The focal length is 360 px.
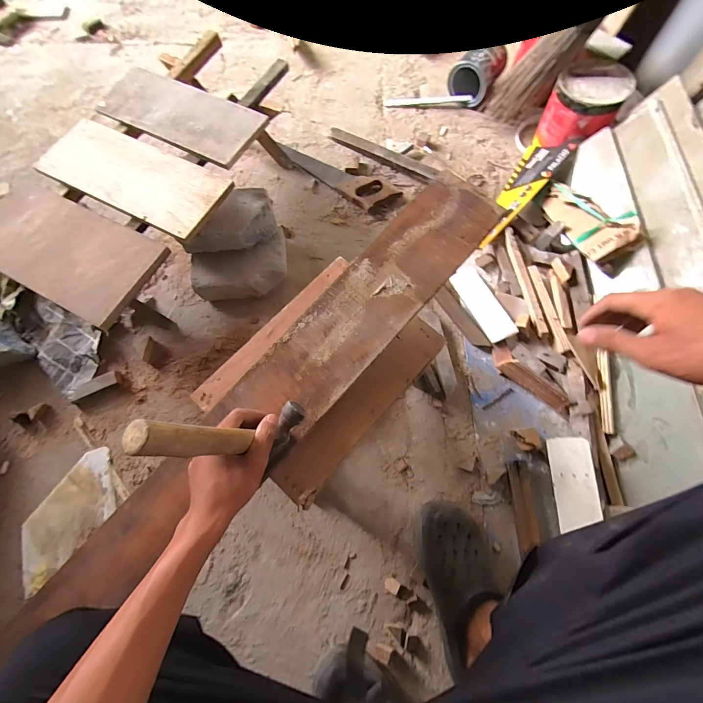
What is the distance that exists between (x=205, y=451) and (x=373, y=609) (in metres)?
0.488

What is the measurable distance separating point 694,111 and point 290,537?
109.6 centimetres

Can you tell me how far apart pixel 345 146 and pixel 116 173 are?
1.809 feet

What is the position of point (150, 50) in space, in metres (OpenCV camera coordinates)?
(-0.657, -0.981, 1.164)

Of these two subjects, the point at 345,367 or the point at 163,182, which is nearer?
the point at 345,367

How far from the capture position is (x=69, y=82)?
1128 millimetres

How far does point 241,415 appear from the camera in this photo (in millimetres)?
423

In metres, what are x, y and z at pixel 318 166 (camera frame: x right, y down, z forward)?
(-0.087, -0.487, 0.939)

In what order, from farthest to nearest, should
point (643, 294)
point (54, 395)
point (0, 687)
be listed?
point (54, 395), point (0, 687), point (643, 294)

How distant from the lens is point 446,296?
795mm

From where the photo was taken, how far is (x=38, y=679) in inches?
12.95

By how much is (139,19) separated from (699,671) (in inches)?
80.31

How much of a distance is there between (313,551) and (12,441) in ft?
2.108

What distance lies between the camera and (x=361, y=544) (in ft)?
2.137

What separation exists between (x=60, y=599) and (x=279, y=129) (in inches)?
43.16

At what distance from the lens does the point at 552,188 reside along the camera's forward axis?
82.1cm

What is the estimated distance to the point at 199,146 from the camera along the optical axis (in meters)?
0.715

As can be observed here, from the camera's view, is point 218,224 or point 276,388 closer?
point 276,388

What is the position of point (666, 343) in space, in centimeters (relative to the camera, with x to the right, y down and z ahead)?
(24.5, -0.6, 27.8)

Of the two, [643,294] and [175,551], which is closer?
[643,294]

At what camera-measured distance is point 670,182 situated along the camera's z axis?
0.672 metres

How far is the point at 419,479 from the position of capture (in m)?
0.682

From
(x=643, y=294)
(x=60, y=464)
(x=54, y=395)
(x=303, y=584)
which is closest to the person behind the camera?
(x=643, y=294)
